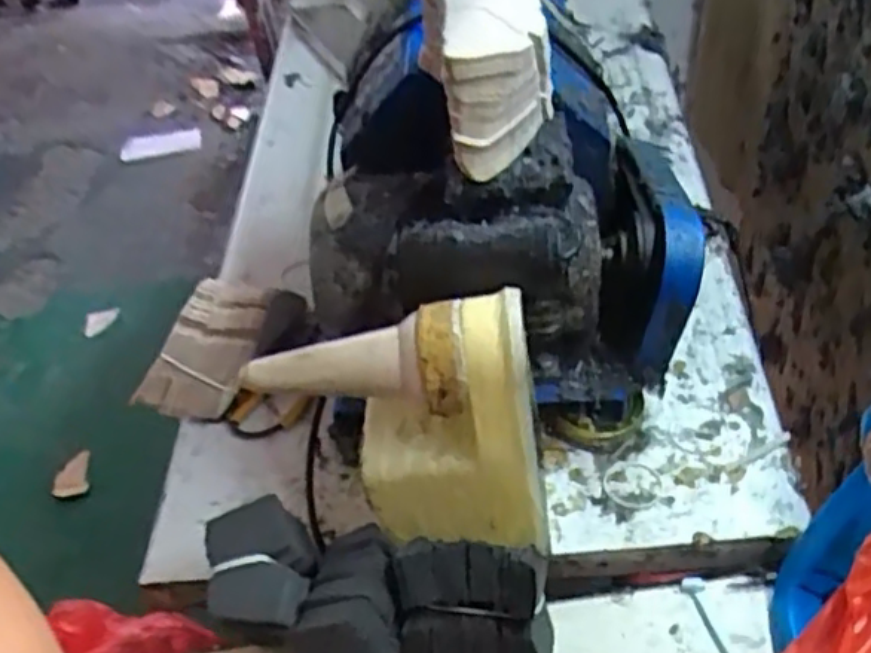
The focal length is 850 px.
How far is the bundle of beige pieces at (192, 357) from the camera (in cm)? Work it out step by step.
Edge pixels: (247, 284), (170, 417)
True size ≈ 13.2 cm
Apparent size = √((247 - 170)² + (417 - 284)²) = 154 px
Depth = focal length × true size / apparent size = 850 × 13.2 / 154 = 72.9 cm
